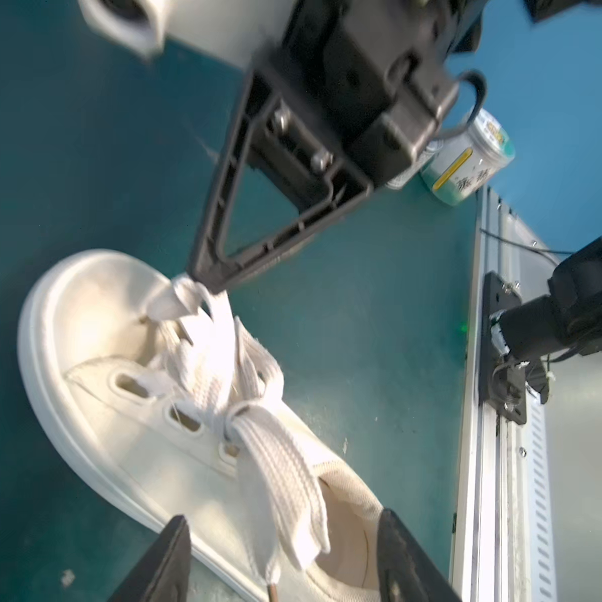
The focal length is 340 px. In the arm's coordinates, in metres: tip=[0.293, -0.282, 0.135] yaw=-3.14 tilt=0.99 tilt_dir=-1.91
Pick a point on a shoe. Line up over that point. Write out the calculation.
Shoe: pixel (154, 385)
Spot straight below the gripper: (203, 512)
Gap right in the image: about -0.031 m
Gap up in the image: about 0.052 m
Image right, in the arm's axes = (cos(yaw), sin(yaw)) = (cos(-3.14), sin(-3.14)) = (-1.000, -0.002)
Image up, in the arm's axes = (-sin(yaw), cos(yaw)) = (0.002, -1.000)
Move = gap right * image right + gap up * image up = -0.031 * (-1.000, -0.002) + 0.052 * (0.002, -1.000) = (0.031, -0.052) m
Goal = tip + move = (0.293, -0.282) + (0.031, -0.052) = (0.324, -0.334) m
Length of the move = sqrt(0.031^2 + (-0.052)^2) = 0.061 m
Lined up already (within 0.02 m)? 0.061 >= 0.02, so no
